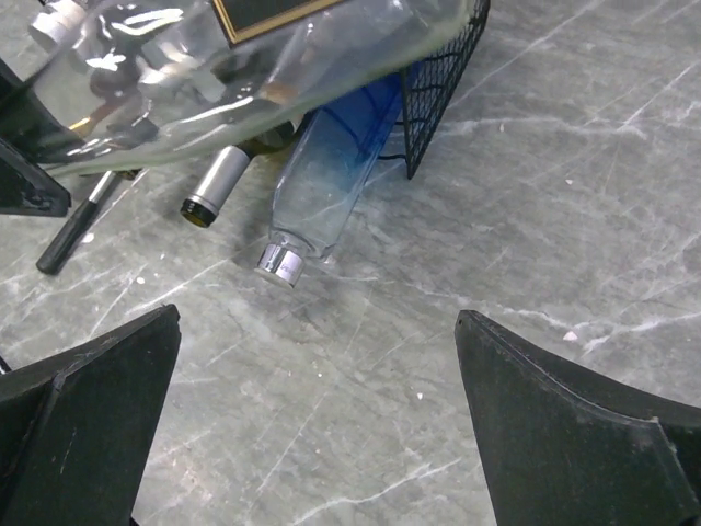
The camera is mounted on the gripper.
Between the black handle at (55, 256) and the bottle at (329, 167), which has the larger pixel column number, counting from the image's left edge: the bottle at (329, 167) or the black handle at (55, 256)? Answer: the bottle
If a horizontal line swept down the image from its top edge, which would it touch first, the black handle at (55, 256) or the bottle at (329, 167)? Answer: the bottle
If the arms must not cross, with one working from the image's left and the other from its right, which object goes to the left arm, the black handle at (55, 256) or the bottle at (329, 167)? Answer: the black handle
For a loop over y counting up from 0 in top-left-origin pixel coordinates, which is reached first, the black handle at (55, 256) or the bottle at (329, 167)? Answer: the bottle
